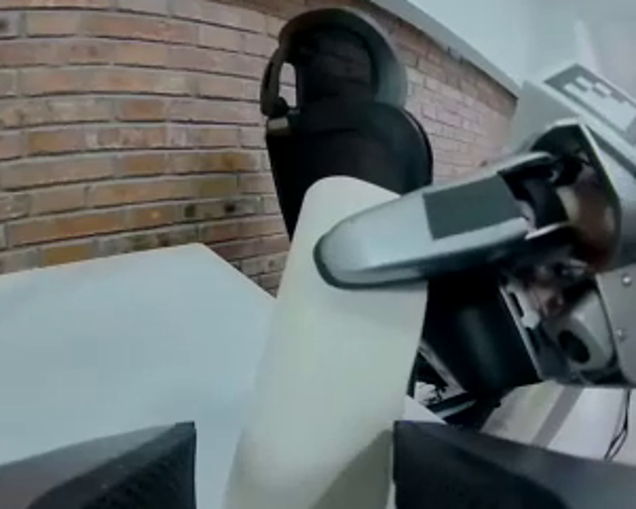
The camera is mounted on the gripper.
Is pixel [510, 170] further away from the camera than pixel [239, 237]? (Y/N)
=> N
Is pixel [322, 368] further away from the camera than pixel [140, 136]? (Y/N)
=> N
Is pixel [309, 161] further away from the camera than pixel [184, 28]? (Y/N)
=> N
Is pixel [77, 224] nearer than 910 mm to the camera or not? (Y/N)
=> Y
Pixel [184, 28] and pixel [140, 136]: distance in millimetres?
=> 262 mm
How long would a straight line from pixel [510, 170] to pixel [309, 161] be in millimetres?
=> 414 mm
